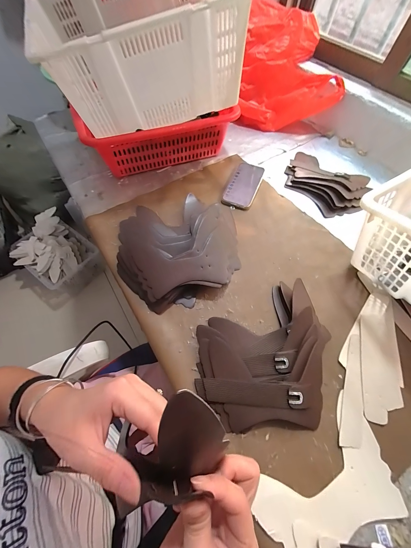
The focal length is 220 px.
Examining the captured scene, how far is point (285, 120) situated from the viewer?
27.14 inches

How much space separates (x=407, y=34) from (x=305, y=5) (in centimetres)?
34.5

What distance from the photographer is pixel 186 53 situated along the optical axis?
392mm

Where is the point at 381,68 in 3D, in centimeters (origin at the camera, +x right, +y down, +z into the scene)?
(46.8, -54.6, 57.8)

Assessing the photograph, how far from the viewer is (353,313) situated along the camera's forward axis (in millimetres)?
414

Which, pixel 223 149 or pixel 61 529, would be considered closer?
pixel 61 529

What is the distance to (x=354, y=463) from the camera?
1.017 ft

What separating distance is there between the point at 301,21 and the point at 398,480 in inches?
41.85

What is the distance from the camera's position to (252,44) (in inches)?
25.66

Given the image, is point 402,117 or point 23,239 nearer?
point 402,117

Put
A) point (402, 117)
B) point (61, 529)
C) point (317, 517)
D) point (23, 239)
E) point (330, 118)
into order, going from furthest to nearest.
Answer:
point (23, 239) → point (330, 118) → point (402, 117) → point (317, 517) → point (61, 529)

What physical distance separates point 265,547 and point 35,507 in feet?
0.892

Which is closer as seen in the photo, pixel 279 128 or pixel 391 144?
pixel 391 144

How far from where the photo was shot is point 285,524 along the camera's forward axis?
10.93 inches

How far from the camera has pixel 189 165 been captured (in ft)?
2.032

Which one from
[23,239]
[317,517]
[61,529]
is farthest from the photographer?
[23,239]

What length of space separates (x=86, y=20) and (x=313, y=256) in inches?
30.17

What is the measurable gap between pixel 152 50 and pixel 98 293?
4.076ft

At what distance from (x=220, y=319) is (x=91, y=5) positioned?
735mm

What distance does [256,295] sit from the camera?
43.7 cm

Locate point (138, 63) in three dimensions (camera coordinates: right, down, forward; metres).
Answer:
(-0.118, -0.367, 0.380)

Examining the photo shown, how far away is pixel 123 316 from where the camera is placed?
4.507ft

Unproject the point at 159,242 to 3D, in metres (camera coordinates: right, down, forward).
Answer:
(-0.098, -0.068, 0.466)
